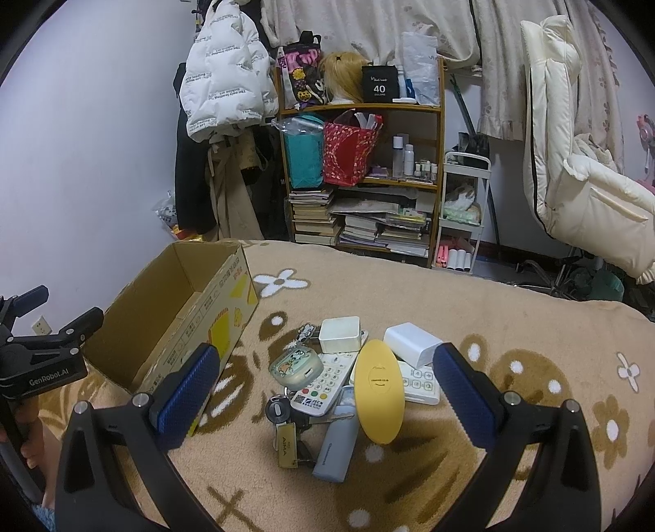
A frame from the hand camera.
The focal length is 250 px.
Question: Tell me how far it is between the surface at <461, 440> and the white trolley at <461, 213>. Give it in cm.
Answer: My estimate is 92.0 cm.

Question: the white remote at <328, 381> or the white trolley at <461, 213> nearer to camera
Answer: The white remote, by the look of it.

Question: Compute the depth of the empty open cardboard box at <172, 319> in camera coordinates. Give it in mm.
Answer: Its depth is about 363 mm.

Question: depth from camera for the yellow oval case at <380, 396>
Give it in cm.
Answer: 23.3 cm or so.

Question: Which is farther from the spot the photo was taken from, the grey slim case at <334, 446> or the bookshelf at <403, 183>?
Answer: The bookshelf, it's more distant.

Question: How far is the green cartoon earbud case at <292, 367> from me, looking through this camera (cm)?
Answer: 26.1 cm or so.

